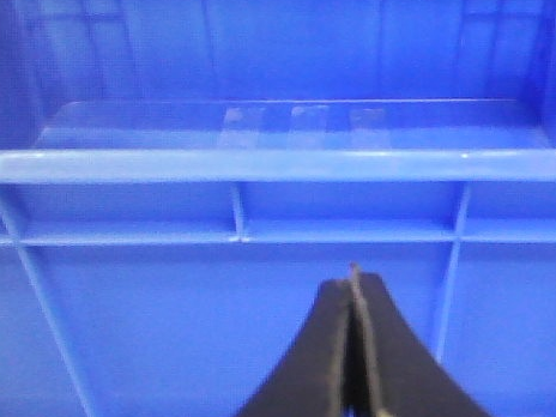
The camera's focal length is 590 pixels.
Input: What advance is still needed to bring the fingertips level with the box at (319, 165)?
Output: 5.8 cm or so.
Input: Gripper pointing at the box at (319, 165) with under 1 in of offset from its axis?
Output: Yes
